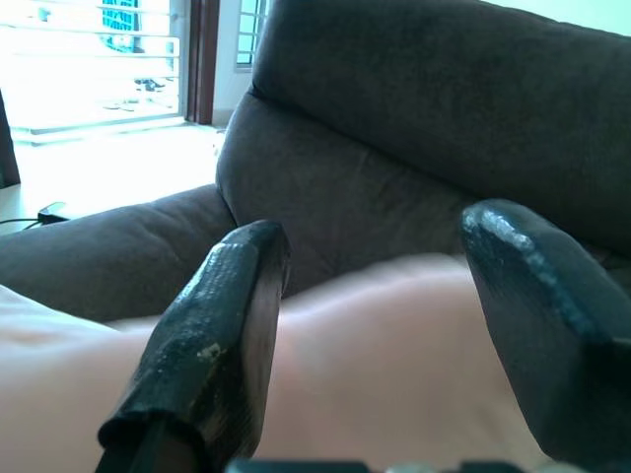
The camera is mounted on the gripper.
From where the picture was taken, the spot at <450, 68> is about 487 mm away.
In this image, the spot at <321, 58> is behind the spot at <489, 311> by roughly 484 mm.
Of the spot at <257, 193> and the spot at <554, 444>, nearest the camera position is the spot at <554, 444>.
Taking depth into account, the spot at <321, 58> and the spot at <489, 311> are 552 mm apart.
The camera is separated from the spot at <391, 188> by 559 mm.
